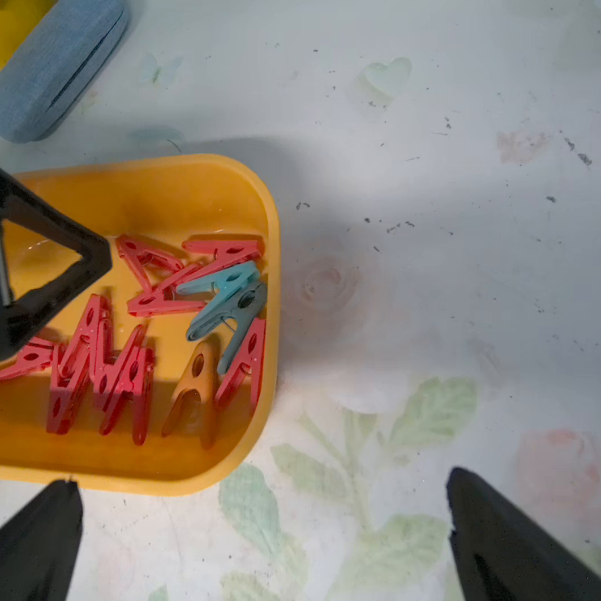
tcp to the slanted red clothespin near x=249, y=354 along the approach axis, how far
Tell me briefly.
Around 125 mm to go.
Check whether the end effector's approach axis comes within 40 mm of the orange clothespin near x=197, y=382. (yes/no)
no
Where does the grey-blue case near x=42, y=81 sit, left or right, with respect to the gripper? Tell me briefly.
Hmm, left.
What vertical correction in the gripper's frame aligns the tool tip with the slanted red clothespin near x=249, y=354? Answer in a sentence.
The up/down offset of the slanted red clothespin near x=249, y=354 from the tool axis, in the tool frame, is 58 mm down.
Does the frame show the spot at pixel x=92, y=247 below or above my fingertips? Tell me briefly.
The spot at pixel x=92, y=247 appears above the fingertips in the frame.
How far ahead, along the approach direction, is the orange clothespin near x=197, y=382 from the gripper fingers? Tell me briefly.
About 120 mm, forward only.
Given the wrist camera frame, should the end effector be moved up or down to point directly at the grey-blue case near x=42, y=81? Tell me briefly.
Looks like up.
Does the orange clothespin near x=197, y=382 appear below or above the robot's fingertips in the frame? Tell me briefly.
In the frame, the orange clothespin near x=197, y=382 is above the robot's fingertips.
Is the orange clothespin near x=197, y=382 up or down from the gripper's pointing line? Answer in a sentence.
In the gripper frame, pointing straight at the orange clothespin near x=197, y=382 requires the gripper to move down.
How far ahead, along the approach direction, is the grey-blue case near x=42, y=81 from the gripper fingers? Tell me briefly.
Roughly 297 mm.
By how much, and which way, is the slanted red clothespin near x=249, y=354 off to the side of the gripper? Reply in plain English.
For the slanted red clothespin near x=249, y=354: 3 mm to the left.
